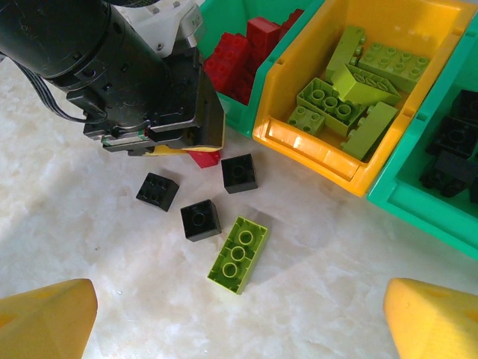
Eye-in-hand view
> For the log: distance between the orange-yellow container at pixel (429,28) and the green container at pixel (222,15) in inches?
~8.4 inches.
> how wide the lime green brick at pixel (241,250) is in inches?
~1.3 inches.
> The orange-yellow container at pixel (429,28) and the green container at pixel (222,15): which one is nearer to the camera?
The orange-yellow container.
